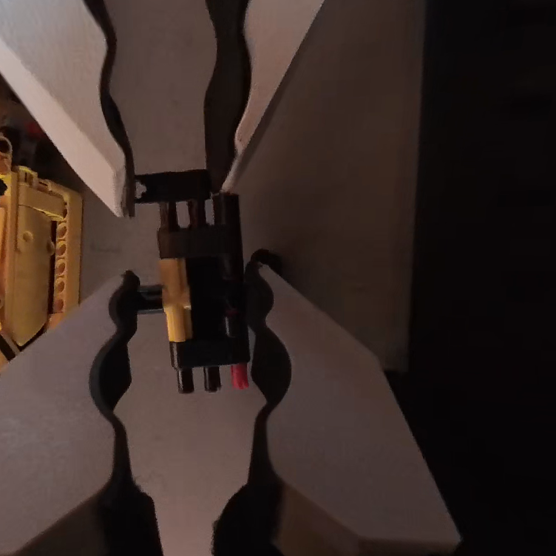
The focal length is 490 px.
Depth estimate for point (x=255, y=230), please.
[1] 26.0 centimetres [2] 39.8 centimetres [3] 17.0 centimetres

[3] 17.0 centimetres

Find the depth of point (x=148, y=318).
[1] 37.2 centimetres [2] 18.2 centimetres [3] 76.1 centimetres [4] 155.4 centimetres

[2] 18.2 centimetres

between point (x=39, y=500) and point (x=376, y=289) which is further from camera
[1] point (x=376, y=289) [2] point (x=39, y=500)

[1] point (x=376, y=289)

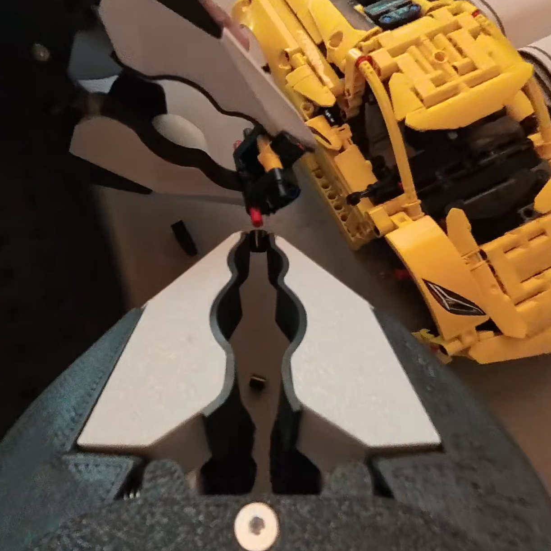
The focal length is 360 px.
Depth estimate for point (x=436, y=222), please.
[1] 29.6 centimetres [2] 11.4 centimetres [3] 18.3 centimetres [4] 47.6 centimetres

[3] 18.3 centimetres

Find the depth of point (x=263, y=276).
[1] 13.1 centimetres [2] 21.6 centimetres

[2] 21.6 centimetres

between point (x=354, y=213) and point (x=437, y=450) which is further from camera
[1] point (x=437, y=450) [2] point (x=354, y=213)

[2] point (x=354, y=213)

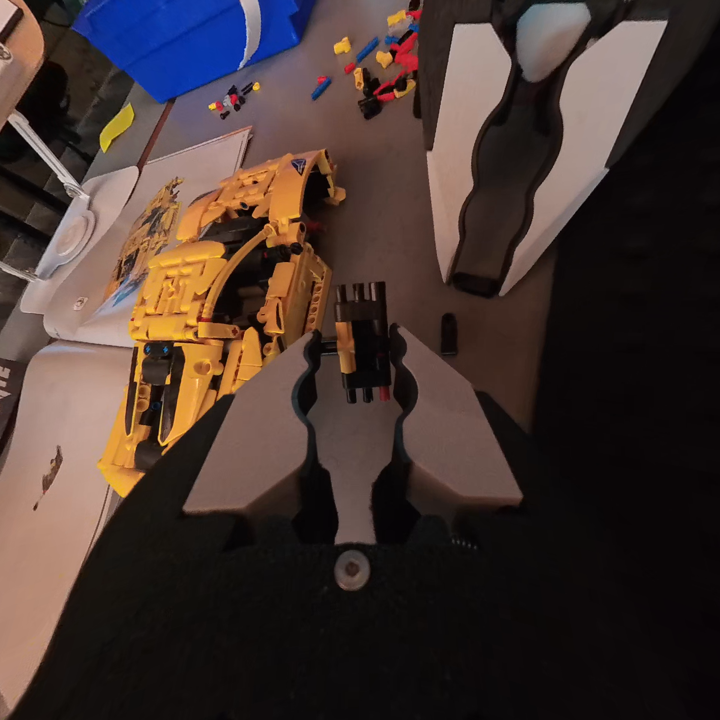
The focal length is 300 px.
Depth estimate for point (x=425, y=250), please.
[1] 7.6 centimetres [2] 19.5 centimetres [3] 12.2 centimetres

[2] 19.5 centimetres

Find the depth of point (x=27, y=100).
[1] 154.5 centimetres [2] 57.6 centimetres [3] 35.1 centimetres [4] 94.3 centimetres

[1] 154.5 centimetres

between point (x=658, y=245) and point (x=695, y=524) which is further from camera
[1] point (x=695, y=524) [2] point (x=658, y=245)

[2] point (x=658, y=245)

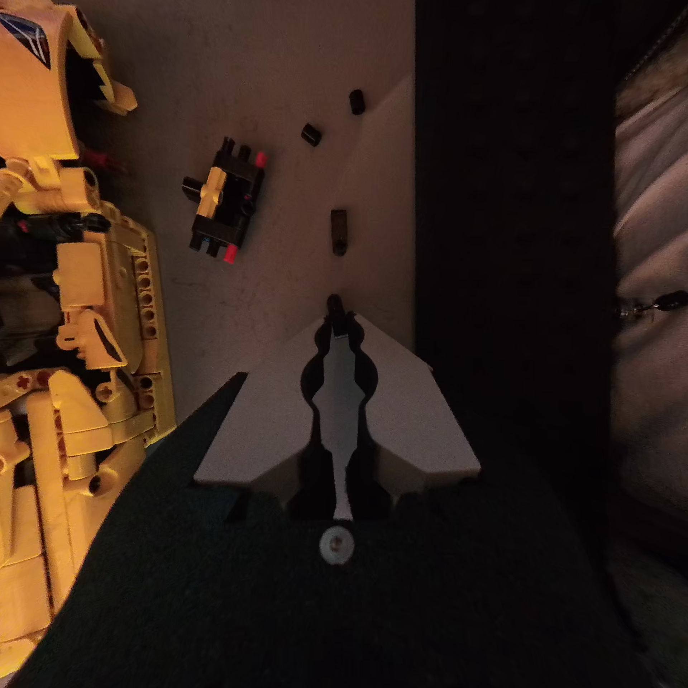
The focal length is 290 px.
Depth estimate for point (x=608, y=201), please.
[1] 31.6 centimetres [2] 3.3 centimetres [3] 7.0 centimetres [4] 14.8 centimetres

[4] 14.8 centimetres

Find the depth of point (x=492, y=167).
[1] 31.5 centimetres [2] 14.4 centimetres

[2] 14.4 centimetres

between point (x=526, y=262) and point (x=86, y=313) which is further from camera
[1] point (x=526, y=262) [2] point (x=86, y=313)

[1] point (x=526, y=262)

